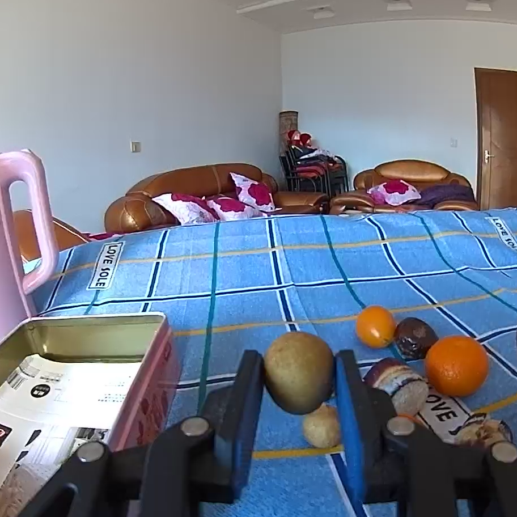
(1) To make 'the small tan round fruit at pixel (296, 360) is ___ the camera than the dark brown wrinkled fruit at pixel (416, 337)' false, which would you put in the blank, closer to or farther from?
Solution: farther from
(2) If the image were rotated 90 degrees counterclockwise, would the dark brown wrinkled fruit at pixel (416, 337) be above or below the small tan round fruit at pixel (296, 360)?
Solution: above
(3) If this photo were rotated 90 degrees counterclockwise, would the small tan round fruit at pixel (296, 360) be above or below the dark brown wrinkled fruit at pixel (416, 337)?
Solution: below
